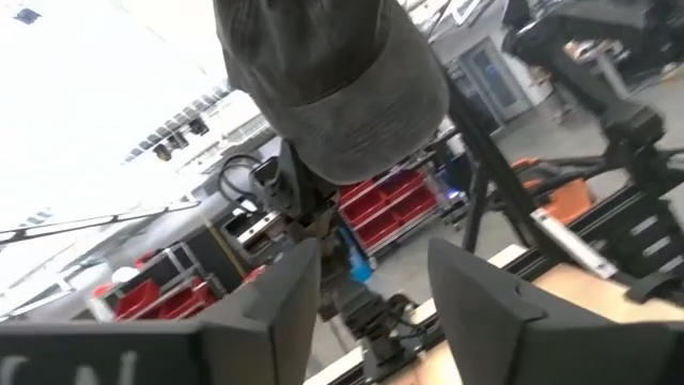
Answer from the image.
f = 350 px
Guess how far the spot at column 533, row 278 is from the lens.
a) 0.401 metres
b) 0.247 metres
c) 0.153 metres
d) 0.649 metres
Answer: d
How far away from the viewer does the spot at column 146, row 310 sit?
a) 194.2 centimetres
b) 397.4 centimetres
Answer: b
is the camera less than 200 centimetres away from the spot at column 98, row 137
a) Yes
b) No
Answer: b
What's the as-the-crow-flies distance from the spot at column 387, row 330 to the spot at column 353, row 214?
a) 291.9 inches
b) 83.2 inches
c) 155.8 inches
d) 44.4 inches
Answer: c
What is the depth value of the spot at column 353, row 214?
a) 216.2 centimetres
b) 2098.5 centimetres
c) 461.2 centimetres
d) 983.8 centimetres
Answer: c
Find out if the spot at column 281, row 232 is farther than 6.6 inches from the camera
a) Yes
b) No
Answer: a
